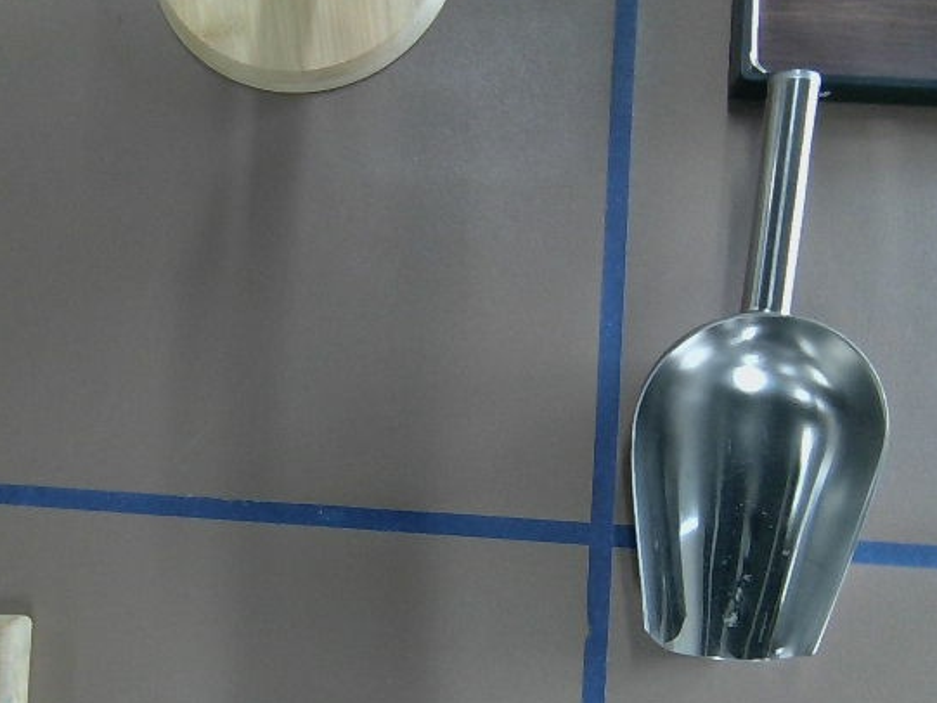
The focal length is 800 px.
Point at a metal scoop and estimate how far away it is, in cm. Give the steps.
Location: (762, 414)
Edge pixels: (678, 344), (884, 398)
Size in pixels = √((884 − 678)² + (398 − 344)²) = 213 px
True size ≈ 8.1 cm
Depth = focal length × true size ÷ size in pixels = 800 × 8.1 ÷ 213 = 30.4 cm
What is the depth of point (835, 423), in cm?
31.4
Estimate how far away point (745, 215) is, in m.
0.365
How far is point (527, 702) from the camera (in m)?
0.355
